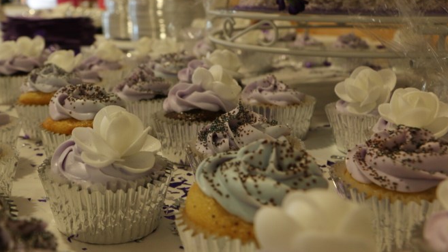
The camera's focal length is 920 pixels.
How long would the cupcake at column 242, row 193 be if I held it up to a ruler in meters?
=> approximately 0.074 metres
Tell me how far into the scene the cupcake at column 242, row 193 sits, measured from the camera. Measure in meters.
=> approximately 0.449 metres
